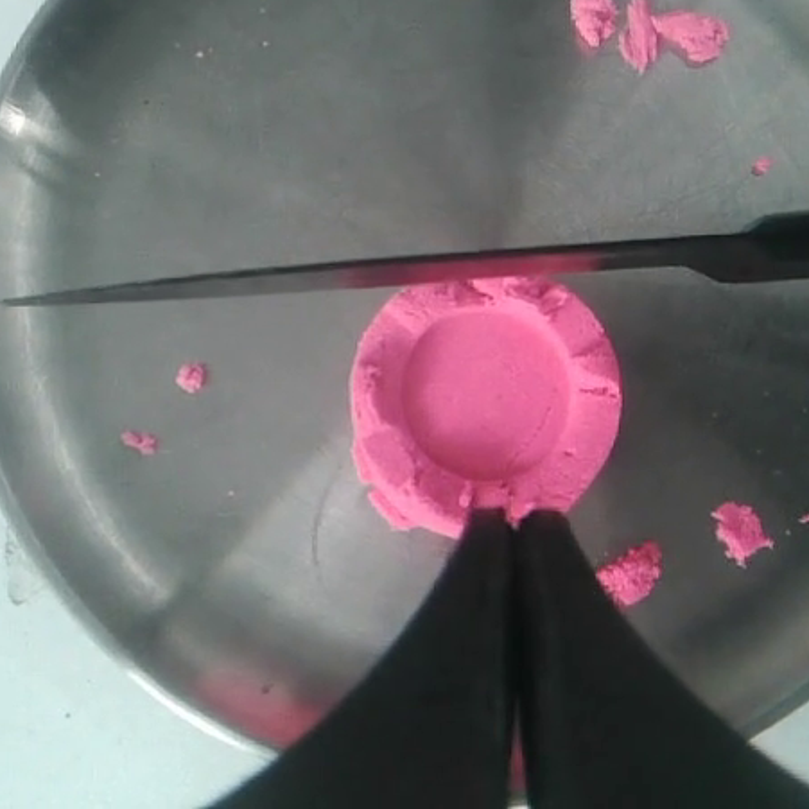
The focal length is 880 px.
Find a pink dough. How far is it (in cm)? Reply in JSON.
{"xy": [485, 379], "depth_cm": 19.9}
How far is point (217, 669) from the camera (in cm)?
20.3
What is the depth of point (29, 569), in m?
0.214
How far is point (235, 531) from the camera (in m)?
0.216
